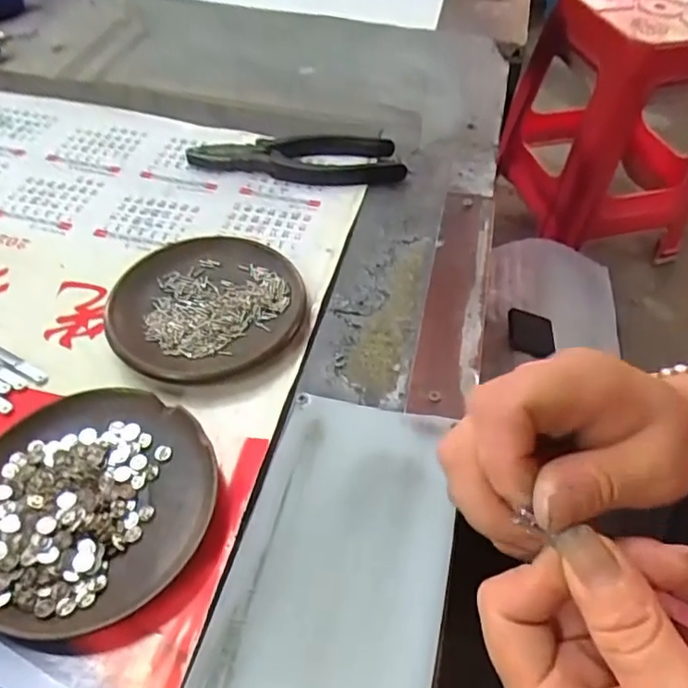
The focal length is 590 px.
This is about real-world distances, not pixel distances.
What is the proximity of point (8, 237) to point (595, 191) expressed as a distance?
1.099 metres

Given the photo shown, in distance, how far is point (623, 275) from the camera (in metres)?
1.317

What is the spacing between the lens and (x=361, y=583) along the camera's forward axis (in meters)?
0.251

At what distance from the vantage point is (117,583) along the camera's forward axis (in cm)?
25.2

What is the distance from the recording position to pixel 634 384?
0.671ft

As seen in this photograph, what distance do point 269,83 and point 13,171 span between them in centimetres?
24.5

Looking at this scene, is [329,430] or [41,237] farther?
[41,237]

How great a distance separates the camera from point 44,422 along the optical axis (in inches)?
11.75

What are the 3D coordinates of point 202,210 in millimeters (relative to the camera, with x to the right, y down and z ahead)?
(-104, -99, 433)

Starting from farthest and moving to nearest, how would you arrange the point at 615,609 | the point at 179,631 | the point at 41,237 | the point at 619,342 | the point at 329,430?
1. the point at 619,342
2. the point at 41,237
3. the point at 329,430
4. the point at 179,631
5. the point at 615,609

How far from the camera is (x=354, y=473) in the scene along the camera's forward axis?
0.932 ft

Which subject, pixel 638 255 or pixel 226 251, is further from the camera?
pixel 638 255

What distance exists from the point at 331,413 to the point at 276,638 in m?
0.111

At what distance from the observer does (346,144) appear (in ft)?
1.538

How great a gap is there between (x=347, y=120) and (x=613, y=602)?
1.507ft

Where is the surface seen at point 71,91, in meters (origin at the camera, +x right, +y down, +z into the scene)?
(-0.254, -0.236, 0.546)

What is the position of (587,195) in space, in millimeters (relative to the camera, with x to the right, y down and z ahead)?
(494, -301, 1187)

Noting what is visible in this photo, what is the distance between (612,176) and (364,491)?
1.115m

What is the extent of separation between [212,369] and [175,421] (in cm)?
3.7

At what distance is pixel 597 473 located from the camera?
0.620ft

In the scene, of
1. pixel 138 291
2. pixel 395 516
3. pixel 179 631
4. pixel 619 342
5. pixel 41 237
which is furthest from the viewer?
pixel 619 342

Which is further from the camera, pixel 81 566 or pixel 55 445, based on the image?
pixel 55 445

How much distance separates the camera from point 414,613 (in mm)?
245
